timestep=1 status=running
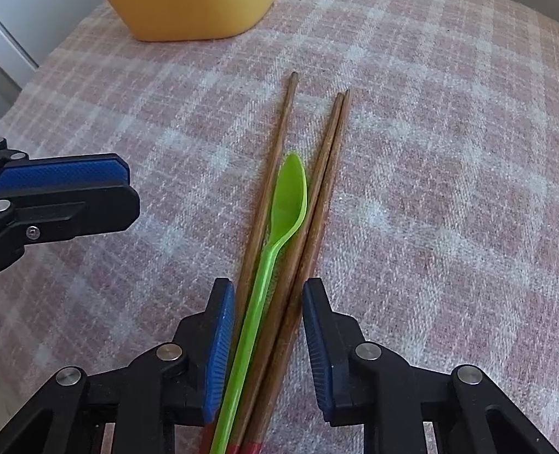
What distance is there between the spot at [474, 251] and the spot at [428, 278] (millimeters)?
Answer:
25 mm.
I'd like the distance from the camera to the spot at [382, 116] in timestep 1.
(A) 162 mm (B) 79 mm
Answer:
(A) 162 mm
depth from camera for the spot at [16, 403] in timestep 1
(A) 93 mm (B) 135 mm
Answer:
(B) 135 mm
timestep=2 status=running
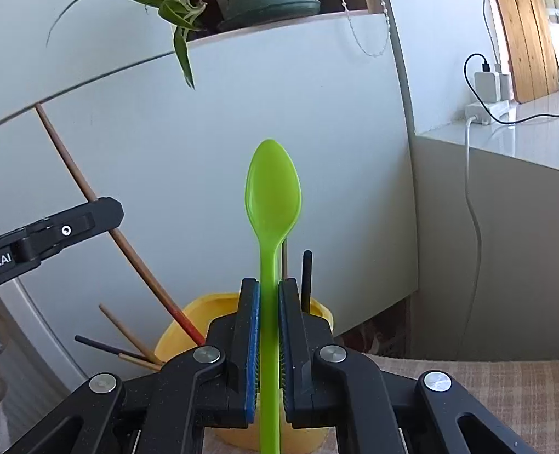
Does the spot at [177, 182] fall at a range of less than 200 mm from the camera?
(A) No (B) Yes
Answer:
(A) No
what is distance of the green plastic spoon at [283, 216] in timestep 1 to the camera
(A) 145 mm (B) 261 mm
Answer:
(A) 145 mm
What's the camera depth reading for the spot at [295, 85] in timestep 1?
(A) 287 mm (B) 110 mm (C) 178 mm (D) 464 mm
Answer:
(C) 178 mm
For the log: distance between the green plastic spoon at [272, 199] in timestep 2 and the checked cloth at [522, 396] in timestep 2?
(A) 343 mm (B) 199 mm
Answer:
(A) 343 mm
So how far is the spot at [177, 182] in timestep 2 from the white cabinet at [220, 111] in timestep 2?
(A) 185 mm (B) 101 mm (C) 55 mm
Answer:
(B) 101 mm
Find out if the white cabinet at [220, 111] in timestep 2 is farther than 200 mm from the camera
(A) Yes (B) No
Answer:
(A) Yes
